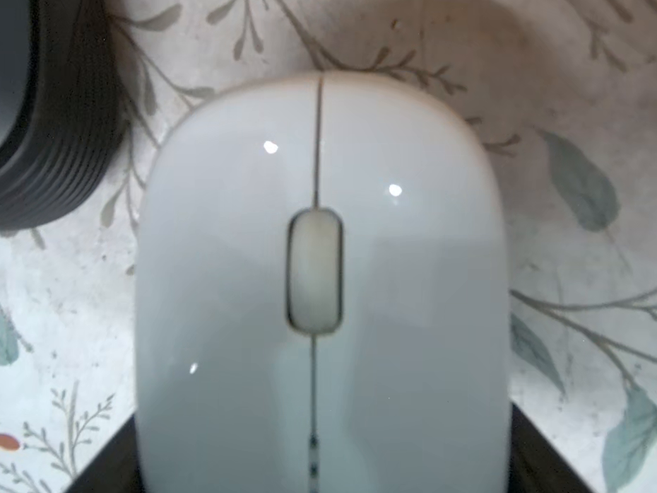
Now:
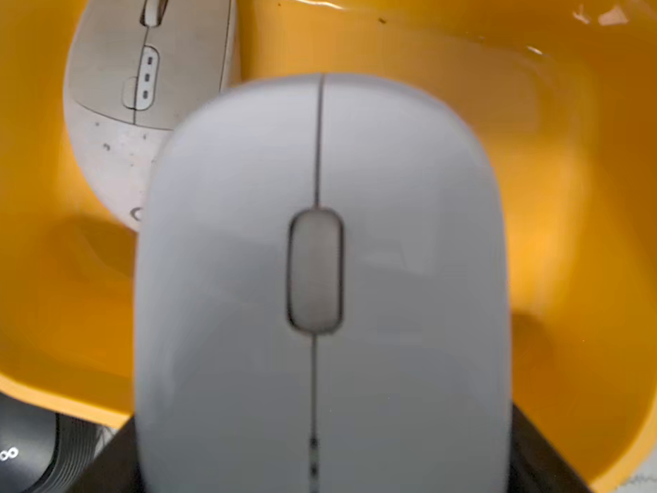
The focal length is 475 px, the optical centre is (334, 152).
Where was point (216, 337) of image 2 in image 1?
moved
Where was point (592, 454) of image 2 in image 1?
out of view
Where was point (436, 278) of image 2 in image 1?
moved
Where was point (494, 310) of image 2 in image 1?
moved
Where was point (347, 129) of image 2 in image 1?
moved
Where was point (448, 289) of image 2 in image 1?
moved
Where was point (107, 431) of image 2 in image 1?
[133, 117]
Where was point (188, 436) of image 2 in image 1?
moved
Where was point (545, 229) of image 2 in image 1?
out of view
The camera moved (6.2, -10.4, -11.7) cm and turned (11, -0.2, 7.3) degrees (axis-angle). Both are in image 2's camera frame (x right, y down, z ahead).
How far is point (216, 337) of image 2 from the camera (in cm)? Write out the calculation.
In image 1: it moved, so can't triangulate
Depth by eye ≈ 7.0 cm
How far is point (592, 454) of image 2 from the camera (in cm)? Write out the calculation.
In image 1: out of view, so can't triangulate
Depth by eye ≈ 15.8 cm
